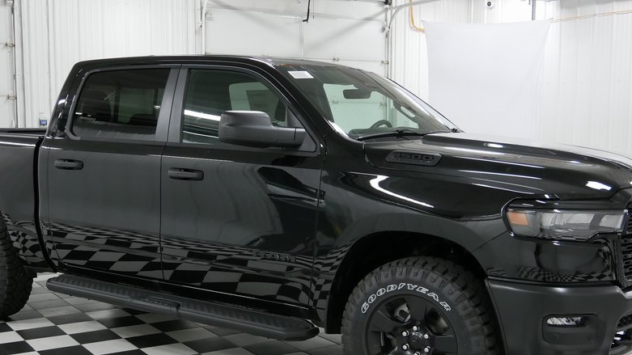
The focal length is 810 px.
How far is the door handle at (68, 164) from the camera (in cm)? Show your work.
Edge pixels: (53, 163), (83, 165)
Actual size ≈ 19.7 cm
Size in the image = √((83 − 53)² + (165 − 163)²) = 30 px
Distance = focal length × actual size ÷ size in the image = 810 × 19.7 ÷ 30 = 531.9 cm
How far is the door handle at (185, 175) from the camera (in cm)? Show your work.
Edge pixels: (167, 173), (203, 176)
Actual size ≈ 21.5 cm
Size in the image = √((203 − 167)² + (176 − 173)²) = 36 px
Distance = focal length × actual size ÷ size in the image = 810 × 21.5 ÷ 36 = 483.8 cm
